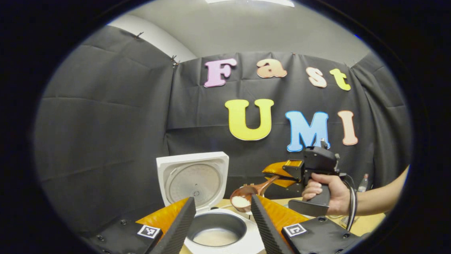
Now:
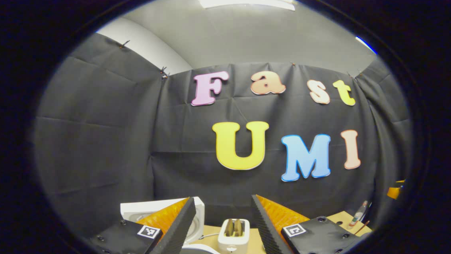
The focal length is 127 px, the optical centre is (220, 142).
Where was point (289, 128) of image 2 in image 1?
[292, 105]
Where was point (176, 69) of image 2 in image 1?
[185, 58]
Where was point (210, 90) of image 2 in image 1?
[221, 74]
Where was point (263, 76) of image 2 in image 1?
[267, 63]
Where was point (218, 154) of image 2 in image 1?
[230, 127]
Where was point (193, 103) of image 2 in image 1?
[205, 84]
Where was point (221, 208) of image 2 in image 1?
[234, 179]
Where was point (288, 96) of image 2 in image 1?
[290, 80]
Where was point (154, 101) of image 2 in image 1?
[167, 85]
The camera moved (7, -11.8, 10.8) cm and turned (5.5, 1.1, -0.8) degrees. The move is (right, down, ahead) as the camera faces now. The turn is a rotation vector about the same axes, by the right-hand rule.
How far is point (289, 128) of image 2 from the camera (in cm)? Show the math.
Same point in image 1: (292, 105)
Lens distortion: too large to triangulate
Depth ≈ 72.1 cm
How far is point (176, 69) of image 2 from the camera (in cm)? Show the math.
Same point in image 1: (185, 58)
Lens distortion: too large to triangulate
Depth ≈ 194.0 cm
